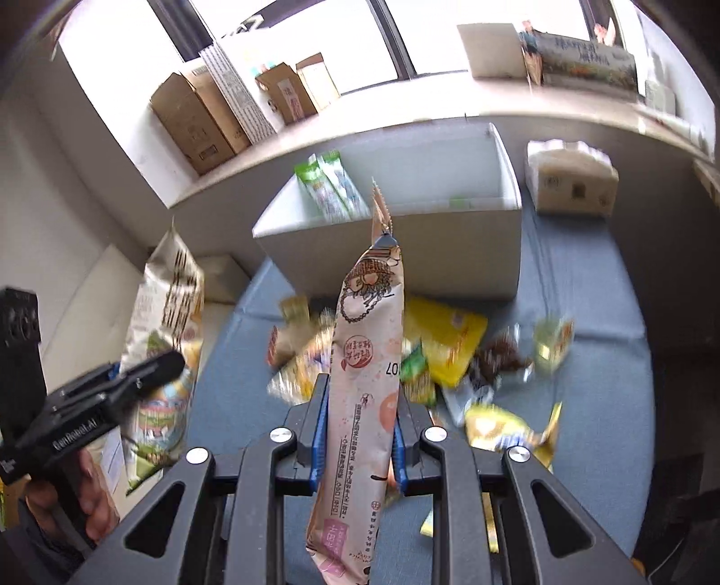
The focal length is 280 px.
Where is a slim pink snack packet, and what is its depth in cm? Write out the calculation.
Position in the image: (366, 382)
Edge pixels: (328, 380), (399, 389)
Size in the image = sqrt((399 - 328)^2 + (389 - 380)^2) = 72 px
True size: about 2.5 cm
Depth = focal length * true size / size in the image = 280 * 2.5 / 72 = 9.7 cm
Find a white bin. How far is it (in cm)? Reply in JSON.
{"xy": [450, 243], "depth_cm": 23.7}
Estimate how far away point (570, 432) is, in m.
0.170
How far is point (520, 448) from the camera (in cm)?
6.5
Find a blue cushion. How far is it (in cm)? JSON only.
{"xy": [585, 292], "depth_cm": 23.3}
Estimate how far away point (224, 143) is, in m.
0.686
